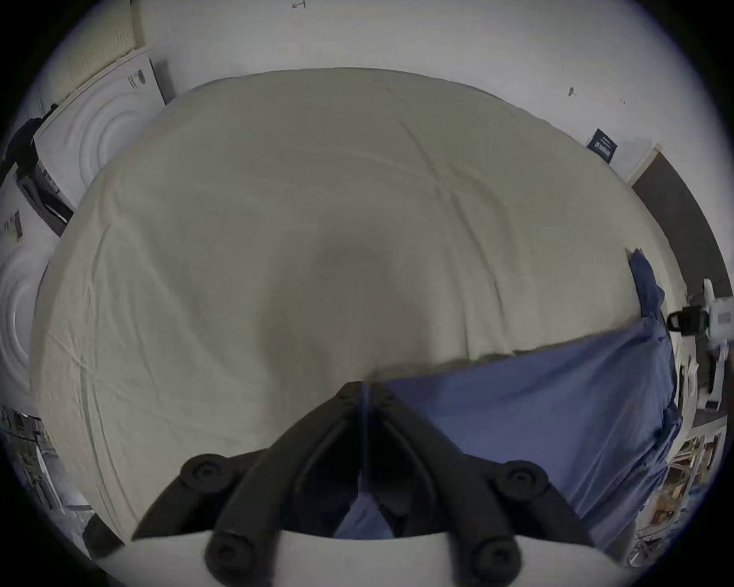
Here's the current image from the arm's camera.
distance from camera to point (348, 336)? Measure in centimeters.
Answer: 12.5 cm
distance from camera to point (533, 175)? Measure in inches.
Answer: 8.9 in
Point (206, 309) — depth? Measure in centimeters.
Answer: 12.4 cm
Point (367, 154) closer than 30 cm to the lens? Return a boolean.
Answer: true
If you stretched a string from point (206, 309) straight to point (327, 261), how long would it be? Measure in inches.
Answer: 3.6 in
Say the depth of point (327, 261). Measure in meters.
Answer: 0.143 m
